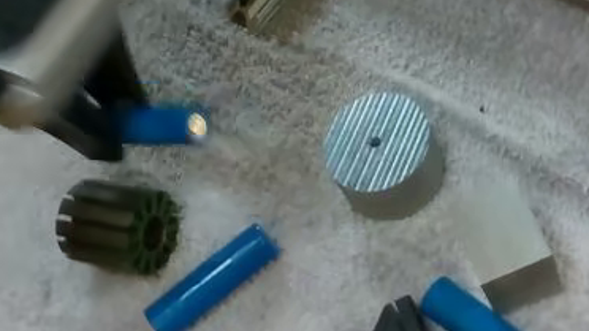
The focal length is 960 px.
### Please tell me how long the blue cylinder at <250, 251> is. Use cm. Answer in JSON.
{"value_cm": 6.5}

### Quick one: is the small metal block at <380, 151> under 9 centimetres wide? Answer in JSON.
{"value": true}

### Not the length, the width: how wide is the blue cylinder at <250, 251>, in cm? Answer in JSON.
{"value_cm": 1.9}

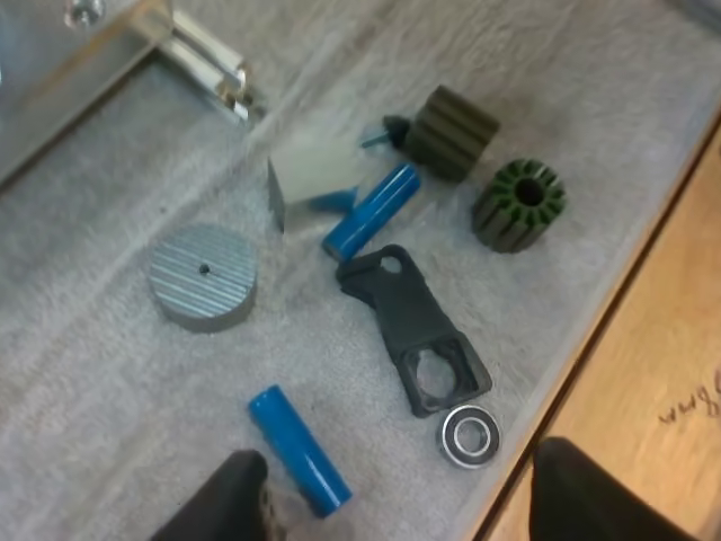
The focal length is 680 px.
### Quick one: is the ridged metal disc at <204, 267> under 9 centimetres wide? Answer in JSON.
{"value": true}

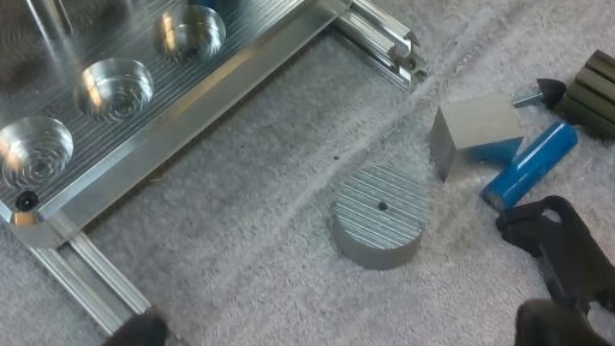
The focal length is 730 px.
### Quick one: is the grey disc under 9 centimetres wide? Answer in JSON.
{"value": true}

